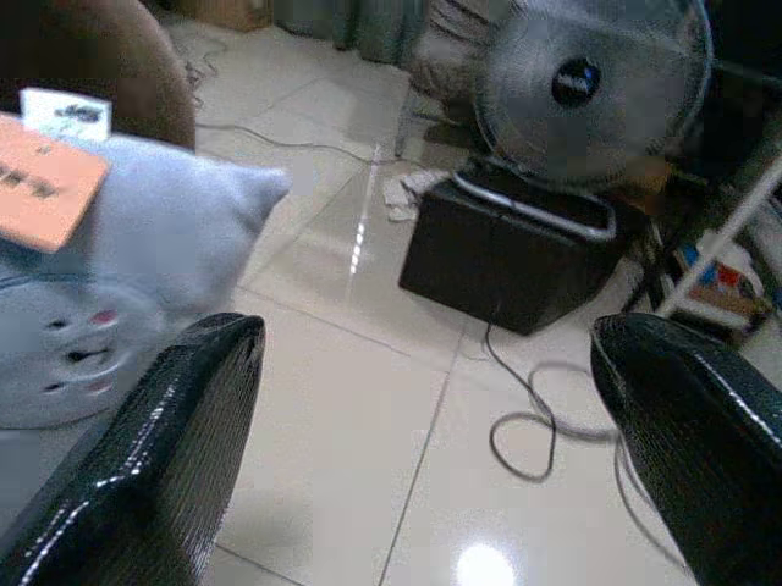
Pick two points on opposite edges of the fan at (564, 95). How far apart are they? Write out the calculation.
Actual size ≈ 43.7 cm
Edges: (477, 95), (704, 95)
Size in the image = 704 - 477 = 227 px
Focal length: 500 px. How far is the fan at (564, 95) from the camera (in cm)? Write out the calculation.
Depth = focal length × actual size / size in the image = 500 × 43.7 / 227 = 96.3 cm
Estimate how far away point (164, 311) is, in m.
0.246
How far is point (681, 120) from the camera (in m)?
0.944
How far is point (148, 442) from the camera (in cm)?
6.0
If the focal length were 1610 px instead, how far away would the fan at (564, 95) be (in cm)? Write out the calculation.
Depth = focal length × actual size / size in the image = 1610 × 43.7 / 227 = 309.9 cm
